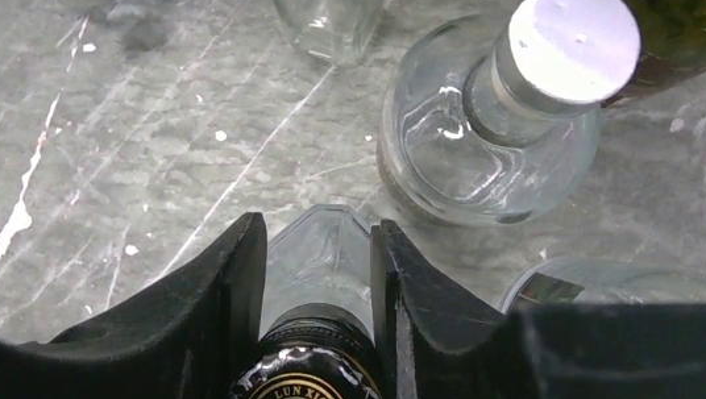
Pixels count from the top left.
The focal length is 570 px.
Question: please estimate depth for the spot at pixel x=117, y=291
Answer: The camera is 0.374 meters from the spot at pixel x=117, y=291.

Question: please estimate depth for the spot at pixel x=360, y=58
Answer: The camera is 0.371 meters from the spot at pixel x=360, y=58.

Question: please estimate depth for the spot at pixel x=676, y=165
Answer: The camera is 0.374 meters from the spot at pixel x=676, y=165.

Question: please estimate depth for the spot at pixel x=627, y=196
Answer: The camera is 0.373 meters from the spot at pixel x=627, y=196.

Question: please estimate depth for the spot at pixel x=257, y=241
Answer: The camera is 0.140 meters from the spot at pixel x=257, y=241.

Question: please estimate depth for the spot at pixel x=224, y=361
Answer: The camera is 0.106 meters from the spot at pixel x=224, y=361.

